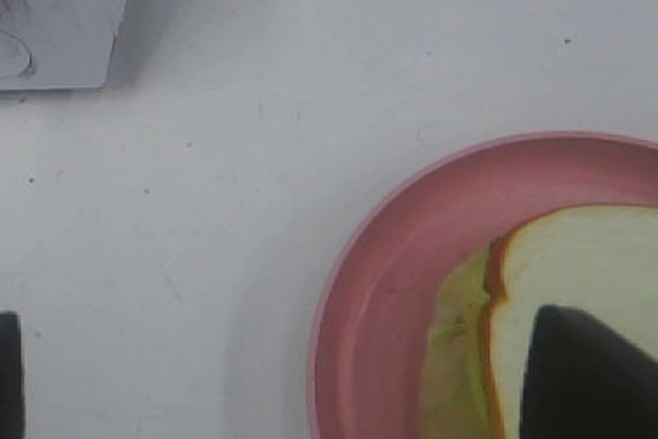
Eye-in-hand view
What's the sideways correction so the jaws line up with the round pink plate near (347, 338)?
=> About 1.3 inches to the right.
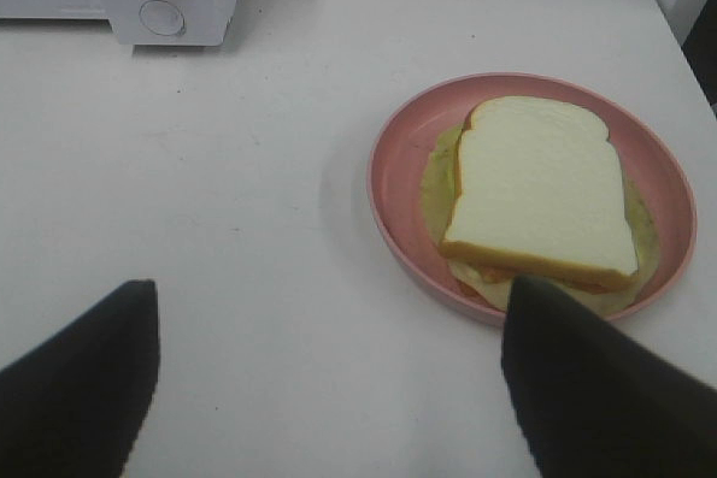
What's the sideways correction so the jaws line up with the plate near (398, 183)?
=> About 2.1 inches to the right.
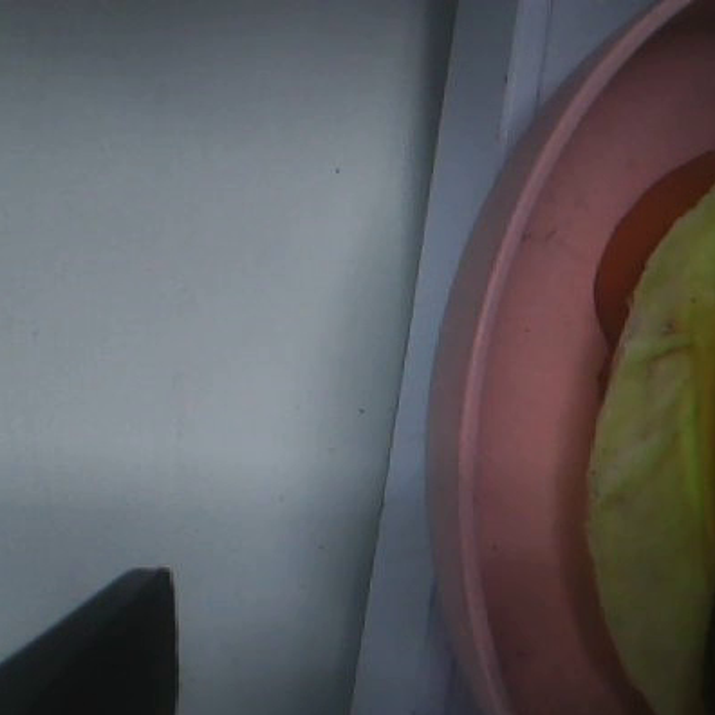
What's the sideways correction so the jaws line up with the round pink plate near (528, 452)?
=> About 0.7 inches to the right.
